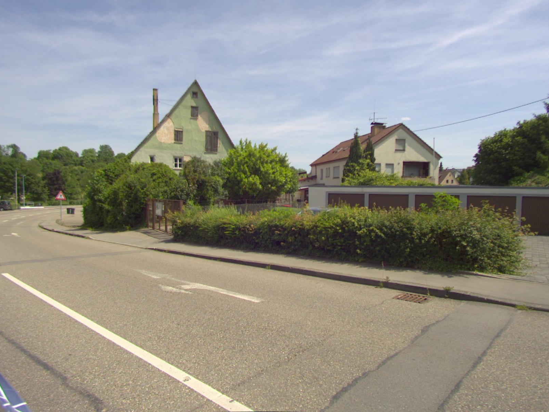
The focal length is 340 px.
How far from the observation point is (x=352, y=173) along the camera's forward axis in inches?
1102

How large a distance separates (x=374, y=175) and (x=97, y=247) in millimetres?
20099

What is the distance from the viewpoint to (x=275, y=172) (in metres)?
26.7

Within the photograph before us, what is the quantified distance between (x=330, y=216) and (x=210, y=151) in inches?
977

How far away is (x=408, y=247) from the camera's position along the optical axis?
748 cm

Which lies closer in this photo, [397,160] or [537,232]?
[537,232]

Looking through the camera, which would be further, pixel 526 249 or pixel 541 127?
pixel 541 127

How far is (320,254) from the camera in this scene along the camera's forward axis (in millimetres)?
9178

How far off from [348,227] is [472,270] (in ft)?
9.00

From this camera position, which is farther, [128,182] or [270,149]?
[270,149]

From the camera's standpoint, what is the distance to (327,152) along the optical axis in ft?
164

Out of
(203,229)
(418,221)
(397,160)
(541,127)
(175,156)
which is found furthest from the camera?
(397,160)

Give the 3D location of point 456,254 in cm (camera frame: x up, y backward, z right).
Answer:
(-101, -748, 389)

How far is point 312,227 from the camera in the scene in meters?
9.32

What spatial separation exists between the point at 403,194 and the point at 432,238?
14.5m

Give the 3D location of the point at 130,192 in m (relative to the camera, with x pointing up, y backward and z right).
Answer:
(0.75, -19.99, -8.56)

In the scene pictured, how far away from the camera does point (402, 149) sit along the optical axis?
3671 centimetres

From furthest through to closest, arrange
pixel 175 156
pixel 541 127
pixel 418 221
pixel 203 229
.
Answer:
pixel 175 156, pixel 541 127, pixel 203 229, pixel 418 221

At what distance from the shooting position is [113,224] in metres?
21.6

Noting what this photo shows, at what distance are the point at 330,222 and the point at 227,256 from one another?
306 centimetres

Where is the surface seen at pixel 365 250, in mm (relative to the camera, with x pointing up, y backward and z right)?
(-1026, -8238, 2154)

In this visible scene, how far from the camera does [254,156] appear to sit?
26033mm

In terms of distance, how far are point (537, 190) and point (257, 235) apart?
1645 centimetres
